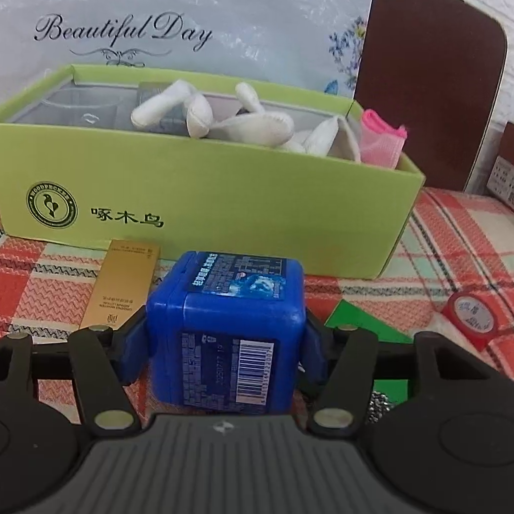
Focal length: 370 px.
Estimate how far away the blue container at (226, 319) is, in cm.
12.2
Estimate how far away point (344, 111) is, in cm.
33.5
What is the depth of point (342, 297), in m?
0.238
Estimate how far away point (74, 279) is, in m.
0.217
